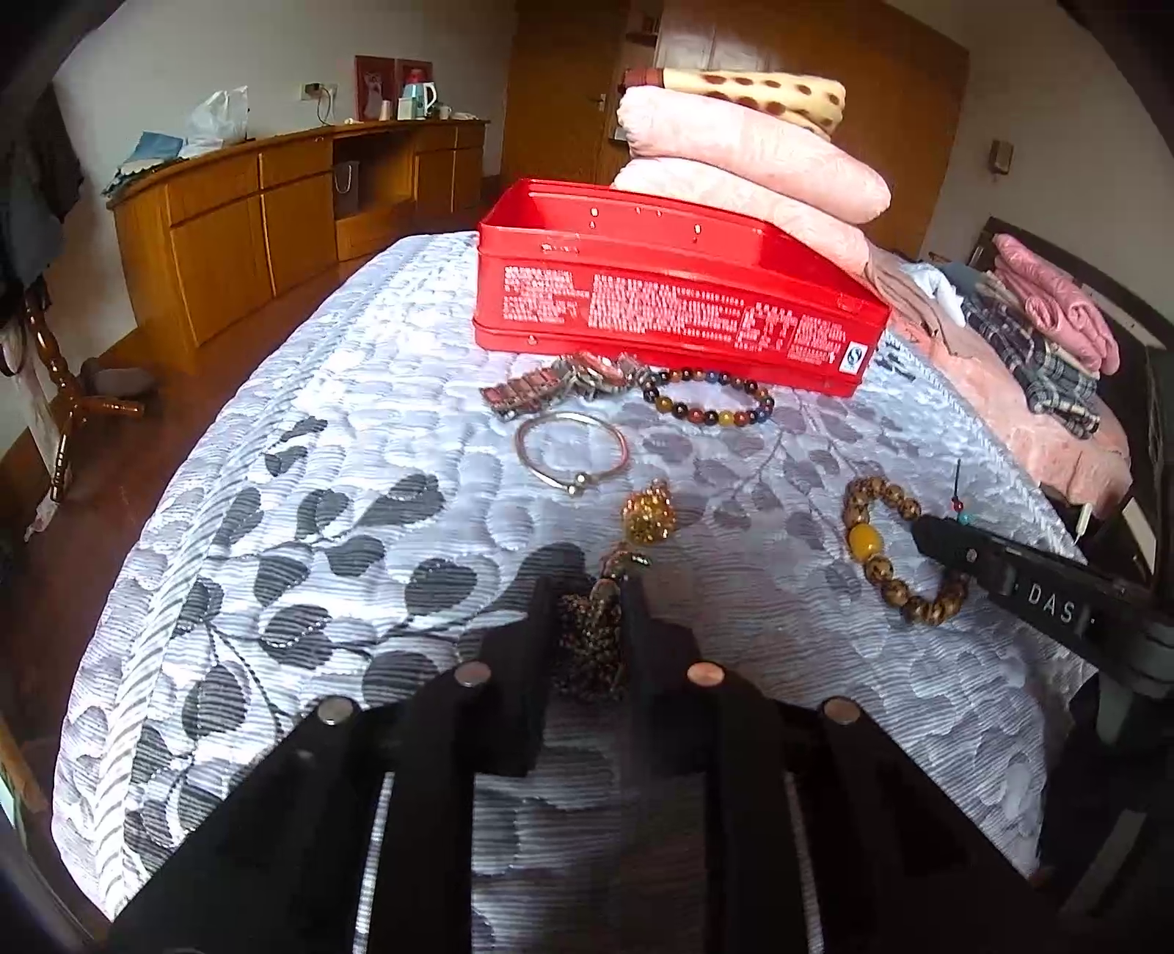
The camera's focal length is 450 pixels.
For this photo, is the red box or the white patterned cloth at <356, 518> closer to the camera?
white patterned cloth
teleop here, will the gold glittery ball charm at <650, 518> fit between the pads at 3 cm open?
yes
